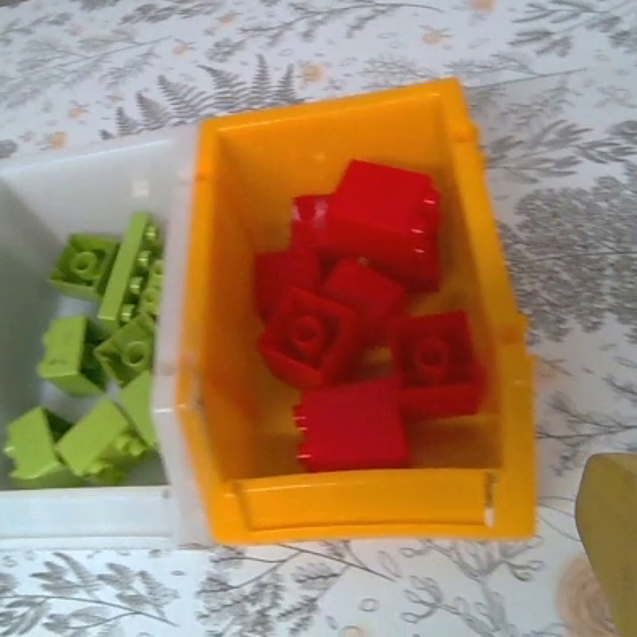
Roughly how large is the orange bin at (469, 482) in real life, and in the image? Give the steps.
Actual size ≈ 17.9 cm
Edge pixels: (344, 99), (359, 535)
Size in pixels = sqrt((359 - 344)^2 + (535 - 99)^2) = 436 px
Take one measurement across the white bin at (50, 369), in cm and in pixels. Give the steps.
Actual size ≈ 18.0 cm
Edge pixels: (44, 156), (55, 547)
Size in pixels = sqrt((55 - 44)^2 + (547 - 156)^2) = 391 px
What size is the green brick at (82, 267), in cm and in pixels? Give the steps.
Actual size ≈ 3.5 cm
Edge pixels: (73, 295), (93, 236)
Size in pixels = sqrt((93 - 73)^2 + (295 - 236)^2) = 62 px
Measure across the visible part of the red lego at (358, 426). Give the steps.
Actual size ≈ 3.9 cm
Edge pixels: (303, 435), (400, 421)
Size in pixels = sqrt((400 - 303)^2 + (435 - 421)^2) = 98 px
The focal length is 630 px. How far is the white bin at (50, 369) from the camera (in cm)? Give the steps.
Depth = focal length * actual size / size in pixels = 630 * 18.0 / 391 = 29.0 cm
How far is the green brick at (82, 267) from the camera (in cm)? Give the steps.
Depth = focal length * actual size / size in pixels = 630 * 3.5 / 62 = 35.6 cm
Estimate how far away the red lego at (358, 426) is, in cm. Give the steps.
Depth = focal length * actual size / size in pixels = 630 * 3.9 / 98 = 25.1 cm
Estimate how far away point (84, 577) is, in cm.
28.1
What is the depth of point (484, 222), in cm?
23.4
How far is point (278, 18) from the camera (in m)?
0.45
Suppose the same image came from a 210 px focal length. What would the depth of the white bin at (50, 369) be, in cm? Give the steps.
Depth = focal length * actual size / size in pixels = 210 * 18.0 / 391 = 9.7 cm
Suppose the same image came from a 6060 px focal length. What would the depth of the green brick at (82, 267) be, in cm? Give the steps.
Depth = focal length * actual size / size in pixels = 6060 * 3.5 / 62 = 342.1 cm
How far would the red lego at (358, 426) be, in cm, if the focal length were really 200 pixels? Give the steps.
Depth = focal length * actual size / size in pixels = 200 * 3.9 / 98 = 8.0 cm
